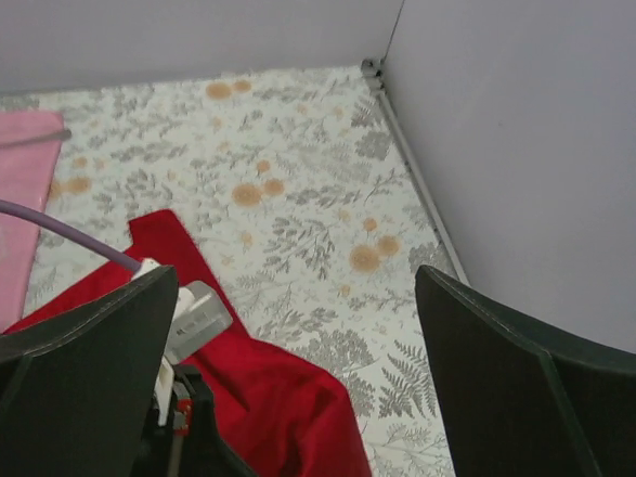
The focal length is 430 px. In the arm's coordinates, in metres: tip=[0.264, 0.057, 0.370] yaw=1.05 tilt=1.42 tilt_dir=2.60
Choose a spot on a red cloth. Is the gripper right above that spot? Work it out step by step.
Red cloth: at (284, 414)
Where the gripper would land: (265, 407)
Gap right in the image ≈ 0.020 m
Gap up in the image ≈ -0.006 m
Image right, in the arm's axes = (cos(yaw), sin(yaw)) = (cos(1.05), sin(1.05)) = (0.498, 0.867)
Image up, in the arm's axes = (-sin(yaw), cos(yaw)) = (-0.867, 0.498)
Move = gap right · image right + gap up · image up = 0.020 · (0.498, 0.867) + (-0.006) · (-0.867, 0.498) = (0.015, 0.014) m
Goal = tip + move = (0.264, 0.057) + (0.015, 0.014) = (0.279, 0.071) m
Distance to move = √(0.015² + 0.014²) = 0.021 m
Lined up (within 0.02 m)? 0.021 ≥ 0.02, so no
